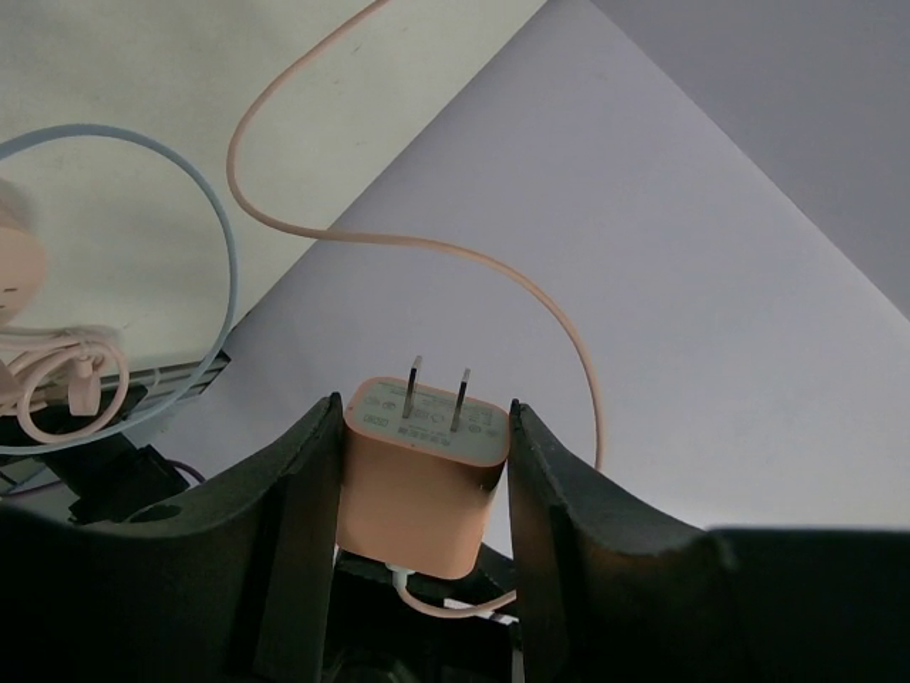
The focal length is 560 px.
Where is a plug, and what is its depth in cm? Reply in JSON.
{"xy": [424, 447], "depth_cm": 13.2}
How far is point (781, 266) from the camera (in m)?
0.75
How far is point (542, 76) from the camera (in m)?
0.76
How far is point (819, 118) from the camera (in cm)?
58.5
